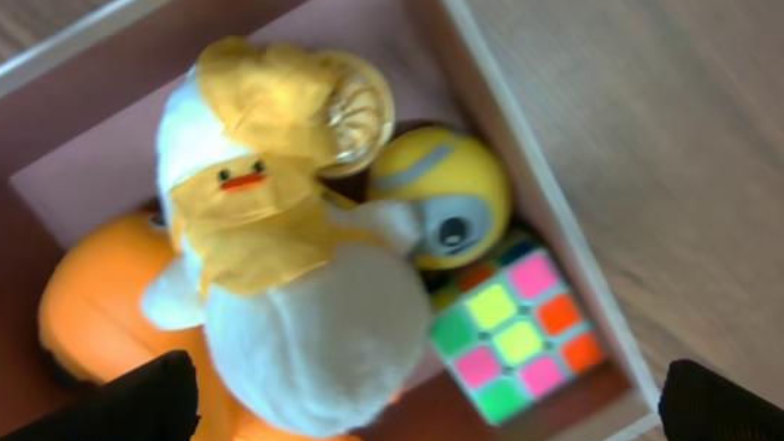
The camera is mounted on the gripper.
Compute the distance between the fingertips and the colour cube. [cm]
9.8 centimeters
need to line up on the round yellow toy at [436, 169], how much each way
[cm]
right: 0.2 centimeters / up: 0.9 centimeters
How far across, left or right, is the orange toy at [99, 337] from the jaws? [cm]
left: 11.4 centimeters
